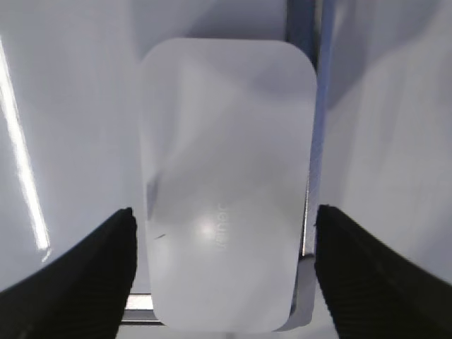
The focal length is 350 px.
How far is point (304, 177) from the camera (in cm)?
12.8
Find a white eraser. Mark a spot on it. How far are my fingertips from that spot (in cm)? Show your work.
Where the fingertips would meet: at (224, 229), depth ≈ 12.1 cm
White eraser: at (226, 177), depth ≈ 12.8 cm
Ahead = object depth − fingertip depth = 12.8 − 12.1 = 0.7 cm
Right of the fingertips ≈ 0.1 cm
Down from the fingertips ≈ -1.8 cm
Distance = √(ahead² + right² + down²) = √(0.7² + 0.1² + (-1.8)²) = 1.9 cm
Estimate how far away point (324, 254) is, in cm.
11.1
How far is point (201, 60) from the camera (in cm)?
11.8
